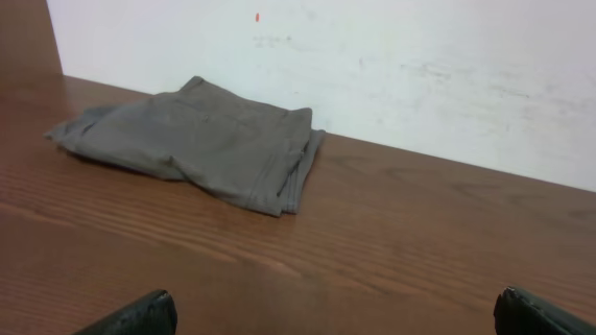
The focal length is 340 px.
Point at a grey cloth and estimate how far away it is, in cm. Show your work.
Location: (198, 135)
Edge pixels: (100, 107), (309, 167)
Size in the image = √((309 − 100)² + (167 − 107)²) = 217 px
True size ≈ 27.3 cm
Distance from the camera = focal length × true size / size in the image = 340 × 27.3 / 217 = 42.8 cm
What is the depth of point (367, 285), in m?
0.326
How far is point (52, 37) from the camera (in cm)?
54.5
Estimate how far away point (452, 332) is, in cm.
30.0
